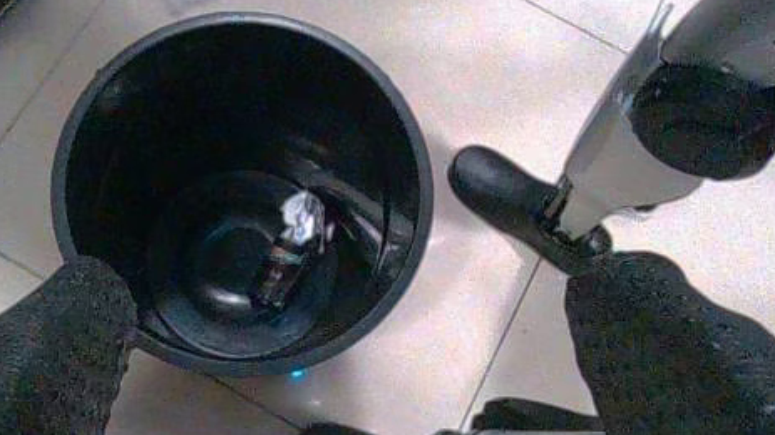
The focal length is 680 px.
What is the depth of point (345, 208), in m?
0.65
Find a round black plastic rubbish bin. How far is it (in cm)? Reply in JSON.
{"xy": [223, 189], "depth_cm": 71.5}
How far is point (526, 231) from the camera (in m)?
0.72
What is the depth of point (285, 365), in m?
0.45
